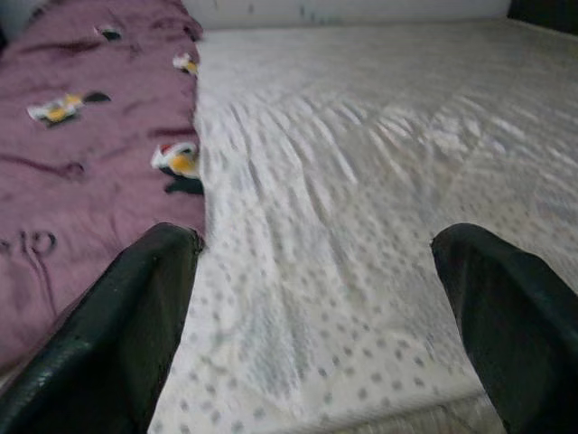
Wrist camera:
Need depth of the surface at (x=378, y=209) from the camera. 464 millimeters
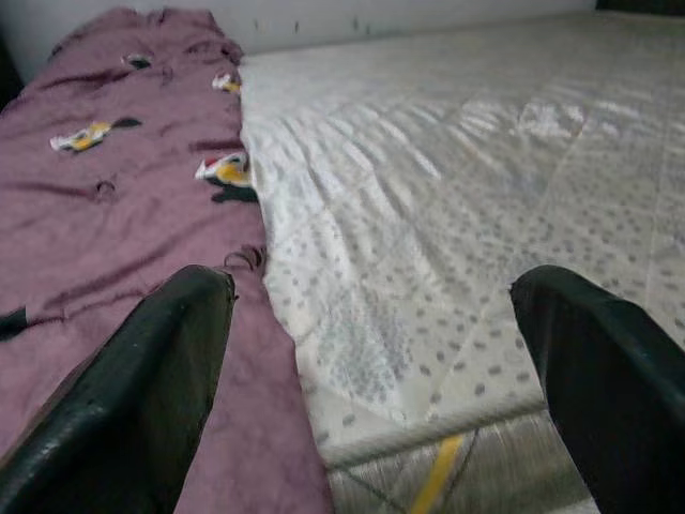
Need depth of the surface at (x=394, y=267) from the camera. 365 millimeters
